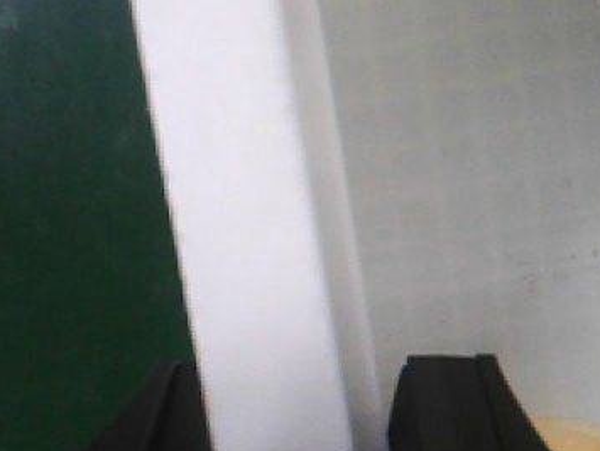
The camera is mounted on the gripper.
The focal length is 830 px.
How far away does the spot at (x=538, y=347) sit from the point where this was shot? about 12.0 inches
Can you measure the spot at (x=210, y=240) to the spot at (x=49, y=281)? about 9.3 inches
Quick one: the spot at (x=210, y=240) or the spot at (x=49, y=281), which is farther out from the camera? the spot at (x=49, y=281)
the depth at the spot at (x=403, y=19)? about 11.7 inches
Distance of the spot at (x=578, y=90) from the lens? about 12.0 inches
